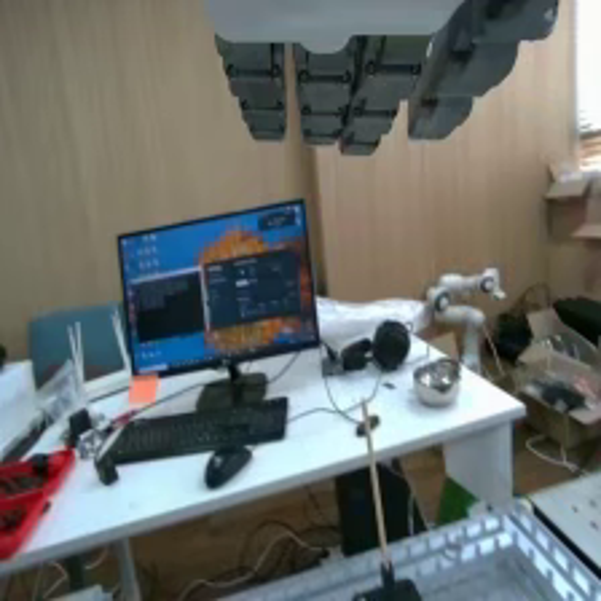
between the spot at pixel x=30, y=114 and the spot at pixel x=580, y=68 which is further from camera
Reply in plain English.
The spot at pixel x=580, y=68.

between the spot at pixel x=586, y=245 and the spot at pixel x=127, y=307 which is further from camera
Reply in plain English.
The spot at pixel x=586, y=245.

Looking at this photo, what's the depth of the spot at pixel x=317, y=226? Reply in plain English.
Looks like 8.8 feet.

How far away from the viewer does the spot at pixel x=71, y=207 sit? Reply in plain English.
Around 8.3 feet.

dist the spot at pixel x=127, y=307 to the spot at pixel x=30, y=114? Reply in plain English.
Close to 7.2 feet.

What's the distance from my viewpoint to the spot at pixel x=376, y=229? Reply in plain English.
It's roughly 8.7 feet from the lens.

